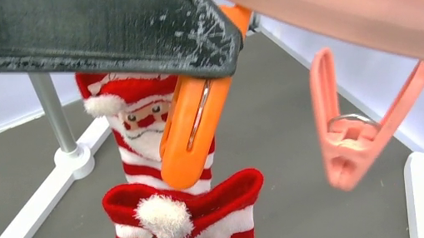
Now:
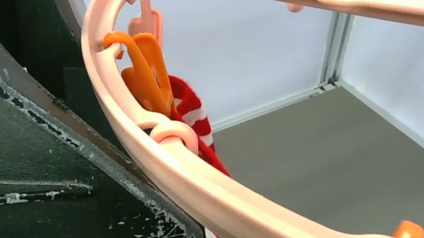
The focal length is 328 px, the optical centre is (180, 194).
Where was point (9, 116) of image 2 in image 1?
out of view
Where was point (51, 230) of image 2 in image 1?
moved
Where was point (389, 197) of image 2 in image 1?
[302, 131]
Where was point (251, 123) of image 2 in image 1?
hidden
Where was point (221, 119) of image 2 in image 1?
hidden
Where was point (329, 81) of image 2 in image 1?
[250, 28]
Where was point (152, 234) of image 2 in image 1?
moved
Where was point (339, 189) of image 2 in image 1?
[259, 126]
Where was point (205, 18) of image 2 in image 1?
out of view
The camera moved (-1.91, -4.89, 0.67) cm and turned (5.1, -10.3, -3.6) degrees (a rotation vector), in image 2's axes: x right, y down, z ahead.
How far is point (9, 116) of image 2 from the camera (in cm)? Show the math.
In image 1: out of view, so can't triangulate
Depth ≈ 7.3 cm
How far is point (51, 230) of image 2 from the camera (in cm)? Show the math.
In image 1: it moved, so can't triangulate
Depth ≈ 8.4 cm
